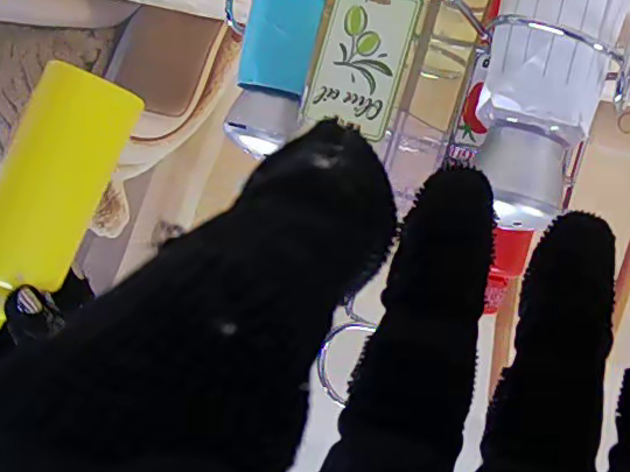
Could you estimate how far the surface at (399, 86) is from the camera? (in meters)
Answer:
0.209
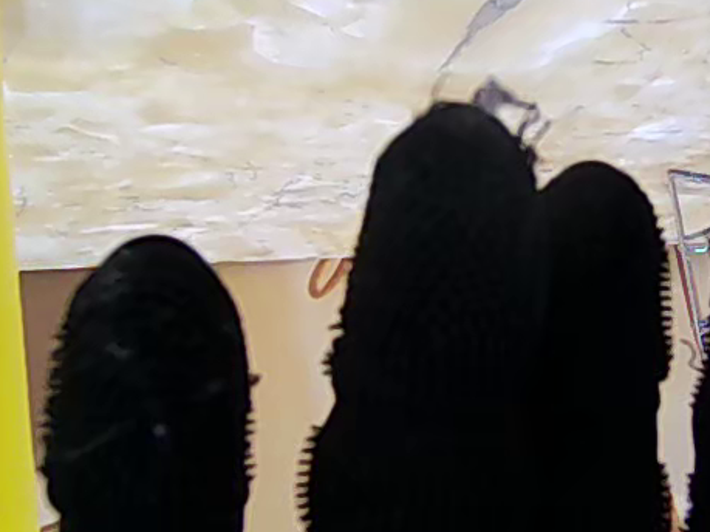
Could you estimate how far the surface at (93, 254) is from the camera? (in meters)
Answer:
0.415
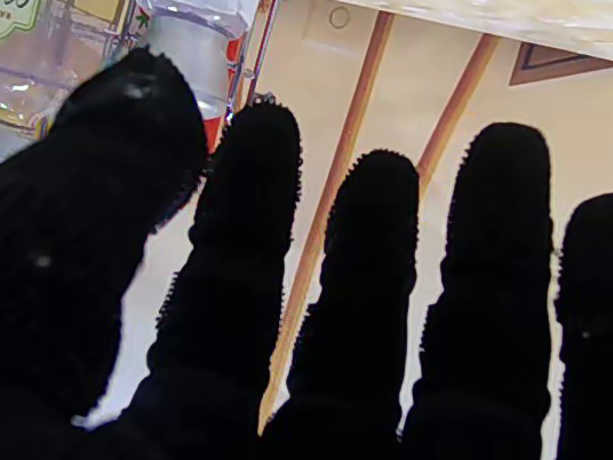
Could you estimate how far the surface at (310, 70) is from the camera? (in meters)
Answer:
0.429
